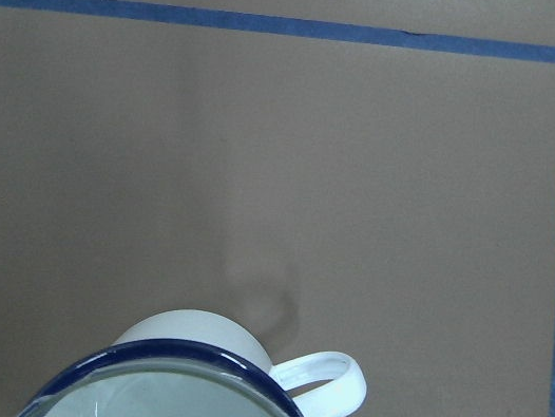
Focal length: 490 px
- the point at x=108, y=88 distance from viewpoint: 0.263 metres
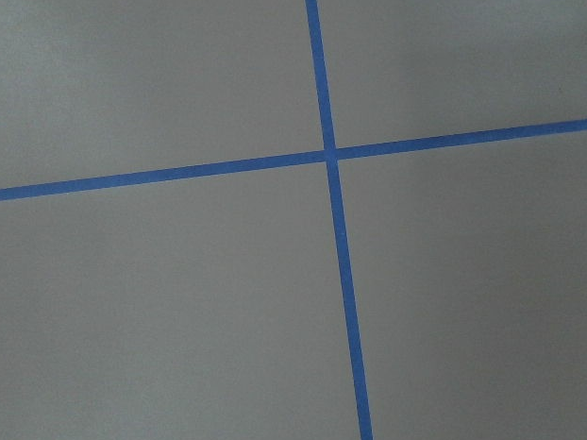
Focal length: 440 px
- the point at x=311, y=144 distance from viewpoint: 0.381 metres
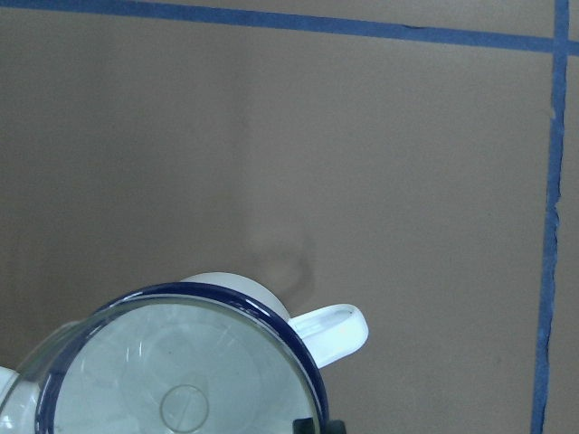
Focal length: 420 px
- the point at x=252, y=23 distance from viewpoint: 0.265 metres
